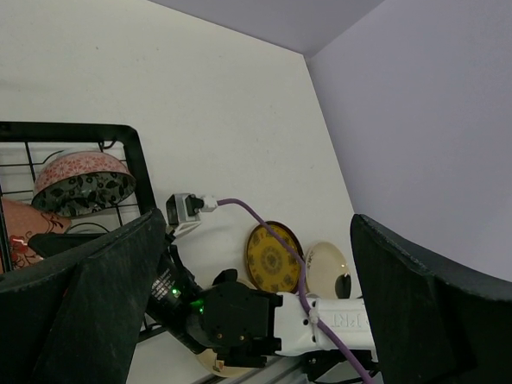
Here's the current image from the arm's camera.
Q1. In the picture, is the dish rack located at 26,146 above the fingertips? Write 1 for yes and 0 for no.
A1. 1.

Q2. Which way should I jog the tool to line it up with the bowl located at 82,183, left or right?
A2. That's left.

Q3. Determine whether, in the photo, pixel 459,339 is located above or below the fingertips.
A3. Pixel 459,339 appears below the fingertips in the photo.

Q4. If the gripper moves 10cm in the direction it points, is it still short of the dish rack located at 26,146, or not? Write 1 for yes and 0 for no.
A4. 1

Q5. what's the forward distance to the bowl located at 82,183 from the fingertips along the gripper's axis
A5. Looks like 20.0cm.

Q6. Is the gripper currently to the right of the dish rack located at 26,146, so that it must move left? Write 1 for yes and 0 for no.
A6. 1

